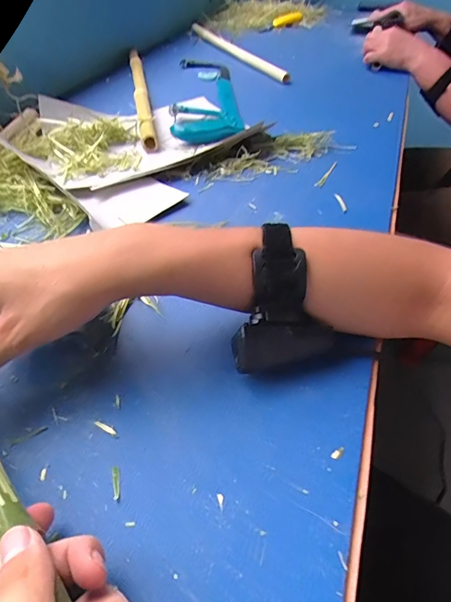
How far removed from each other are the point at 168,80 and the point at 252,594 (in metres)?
0.896

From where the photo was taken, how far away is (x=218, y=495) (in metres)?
0.244

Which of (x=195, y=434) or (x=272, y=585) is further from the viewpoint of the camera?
(x=195, y=434)

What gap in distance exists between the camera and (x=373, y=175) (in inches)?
19.71

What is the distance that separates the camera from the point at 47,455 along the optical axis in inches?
10.38

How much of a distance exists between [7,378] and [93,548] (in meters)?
0.161

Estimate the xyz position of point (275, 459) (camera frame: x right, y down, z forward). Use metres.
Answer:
(0.032, 0.101, 0.261)

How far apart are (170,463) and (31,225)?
31.5 centimetres

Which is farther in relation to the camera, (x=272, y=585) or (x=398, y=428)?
(x=398, y=428)

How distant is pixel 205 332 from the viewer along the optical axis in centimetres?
33.3

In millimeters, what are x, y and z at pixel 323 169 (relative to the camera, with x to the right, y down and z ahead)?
(126, -169, 526)

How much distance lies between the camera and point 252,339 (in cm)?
28.2

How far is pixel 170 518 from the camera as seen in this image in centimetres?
23.6

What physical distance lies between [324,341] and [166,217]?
0.249m

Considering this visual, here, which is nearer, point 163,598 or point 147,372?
point 163,598

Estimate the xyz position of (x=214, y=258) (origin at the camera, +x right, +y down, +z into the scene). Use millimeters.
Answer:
(-7, -27, 263)

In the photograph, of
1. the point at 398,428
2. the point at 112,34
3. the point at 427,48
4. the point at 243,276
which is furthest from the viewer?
the point at 398,428

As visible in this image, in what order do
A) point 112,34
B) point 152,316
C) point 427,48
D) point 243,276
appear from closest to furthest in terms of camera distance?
1. point 243,276
2. point 152,316
3. point 427,48
4. point 112,34

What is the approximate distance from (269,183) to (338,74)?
0.485 meters

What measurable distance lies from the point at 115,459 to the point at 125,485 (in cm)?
1.9

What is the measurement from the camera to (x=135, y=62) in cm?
80.0

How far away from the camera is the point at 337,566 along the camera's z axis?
0.218 meters

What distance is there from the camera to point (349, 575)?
216mm
